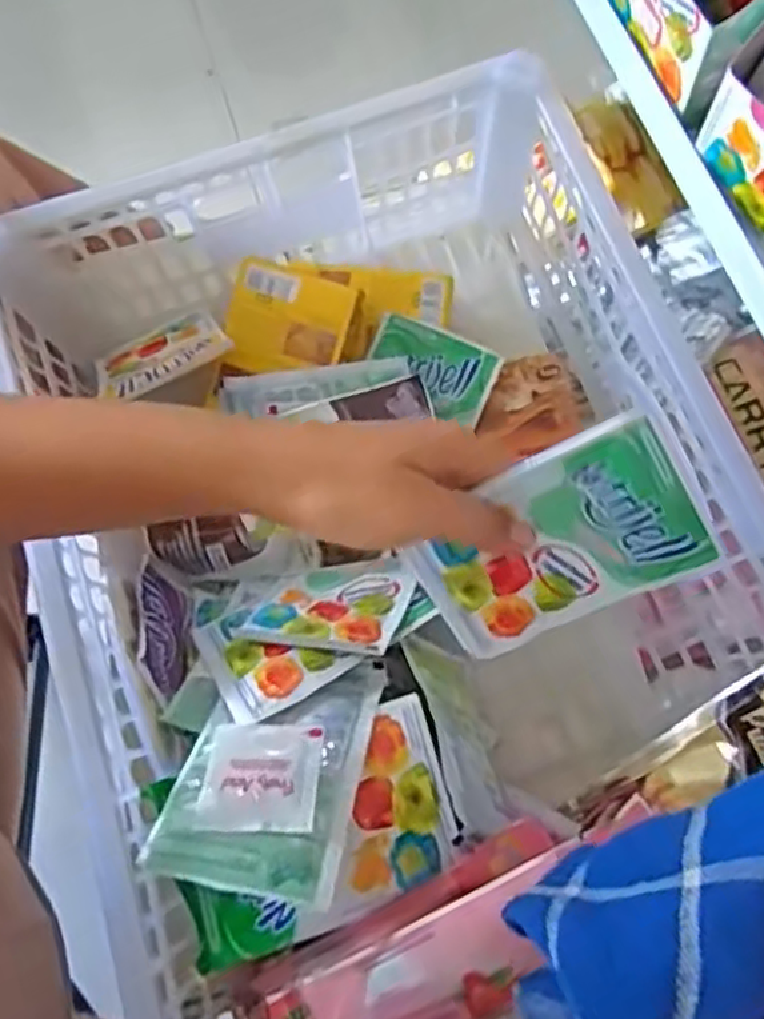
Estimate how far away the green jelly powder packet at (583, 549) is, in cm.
34.6
